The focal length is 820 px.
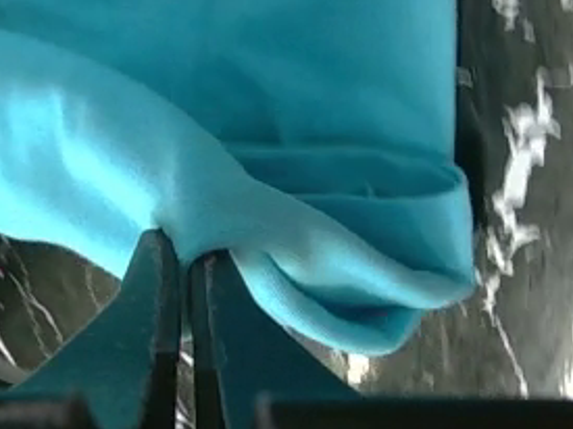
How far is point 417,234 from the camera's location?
218 mm

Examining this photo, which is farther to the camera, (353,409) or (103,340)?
(103,340)

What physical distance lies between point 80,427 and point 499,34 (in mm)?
179

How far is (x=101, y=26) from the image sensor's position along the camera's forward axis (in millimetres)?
234

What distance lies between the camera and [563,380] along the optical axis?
26.5 cm

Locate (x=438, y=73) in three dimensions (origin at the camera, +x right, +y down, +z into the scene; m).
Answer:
(0.037, -0.035, 0.203)

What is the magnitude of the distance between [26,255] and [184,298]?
0.917 feet

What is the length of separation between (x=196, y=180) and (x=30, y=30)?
0.413 feet

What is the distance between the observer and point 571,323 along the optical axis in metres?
0.248

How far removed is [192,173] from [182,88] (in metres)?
0.085

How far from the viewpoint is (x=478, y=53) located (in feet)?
0.670

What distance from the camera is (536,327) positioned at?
0.838 ft

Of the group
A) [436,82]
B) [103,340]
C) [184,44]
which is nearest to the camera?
[103,340]

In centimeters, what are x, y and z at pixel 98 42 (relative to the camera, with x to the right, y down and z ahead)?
(-5.6, -5.2, 23.8)

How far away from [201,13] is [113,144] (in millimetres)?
69

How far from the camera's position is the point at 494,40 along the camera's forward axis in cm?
20.0

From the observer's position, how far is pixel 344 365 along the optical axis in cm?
31.1

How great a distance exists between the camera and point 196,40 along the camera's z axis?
223mm

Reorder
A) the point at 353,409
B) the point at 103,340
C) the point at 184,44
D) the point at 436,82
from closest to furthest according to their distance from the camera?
the point at 353,409 < the point at 103,340 < the point at 436,82 < the point at 184,44

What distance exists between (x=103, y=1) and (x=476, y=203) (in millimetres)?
121

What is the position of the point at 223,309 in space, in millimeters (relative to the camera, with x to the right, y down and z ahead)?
(-8, 12, 104)
